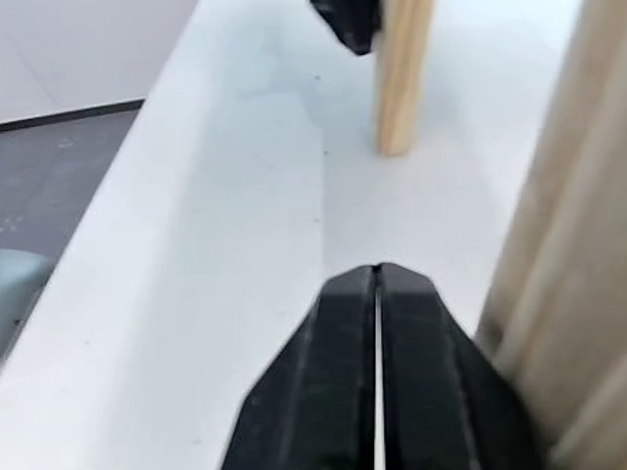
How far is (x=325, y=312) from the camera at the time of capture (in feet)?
0.25

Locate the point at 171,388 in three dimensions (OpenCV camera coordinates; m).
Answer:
(-0.054, 0.059, 0.166)

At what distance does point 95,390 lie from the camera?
0.570ft

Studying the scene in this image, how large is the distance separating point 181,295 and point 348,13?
0.14 metres

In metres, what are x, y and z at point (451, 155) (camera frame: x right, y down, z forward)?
(0.074, -0.042, 0.226)

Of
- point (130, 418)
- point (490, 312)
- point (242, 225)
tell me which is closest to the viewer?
point (490, 312)

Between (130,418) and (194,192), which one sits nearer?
(130,418)

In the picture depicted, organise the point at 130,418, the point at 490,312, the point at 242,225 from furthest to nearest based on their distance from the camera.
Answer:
1. the point at 242,225
2. the point at 130,418
3. the point at 490,312

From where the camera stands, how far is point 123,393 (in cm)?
17.0

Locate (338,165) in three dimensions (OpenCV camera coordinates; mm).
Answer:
(14, -38, 240)

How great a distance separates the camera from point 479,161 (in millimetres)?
218

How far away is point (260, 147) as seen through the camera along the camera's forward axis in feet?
0.87

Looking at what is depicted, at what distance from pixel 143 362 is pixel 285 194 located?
0.10 meters

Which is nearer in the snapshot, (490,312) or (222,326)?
(490,312)

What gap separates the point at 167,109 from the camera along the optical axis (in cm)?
32.2

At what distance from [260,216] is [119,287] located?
7.3 cm

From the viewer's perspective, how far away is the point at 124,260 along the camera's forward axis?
22.2 centimetres

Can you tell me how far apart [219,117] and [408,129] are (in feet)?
0.45

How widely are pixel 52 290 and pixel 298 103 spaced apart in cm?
17.8

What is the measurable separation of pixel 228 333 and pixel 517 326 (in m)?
0.13

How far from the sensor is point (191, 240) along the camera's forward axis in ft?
0.73

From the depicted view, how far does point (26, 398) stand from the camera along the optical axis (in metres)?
0.18

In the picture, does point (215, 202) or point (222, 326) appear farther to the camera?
point (215, 202)
